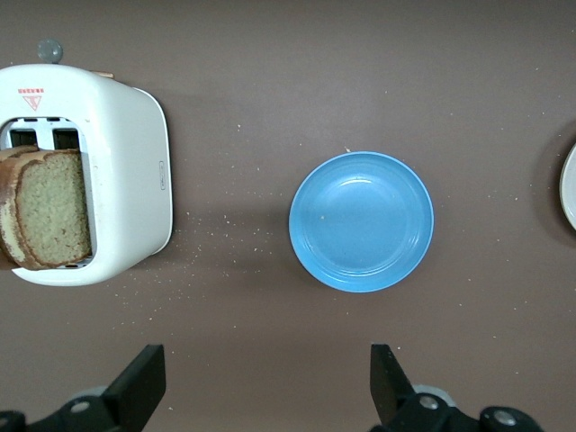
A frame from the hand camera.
### With columns numbered from the left edge, is the column shift that would bring the toaster to the centre positive or negative?
positive

### If this photo were printed as a transparency, would the toaster appear on the left or right when viewed face-down?
right

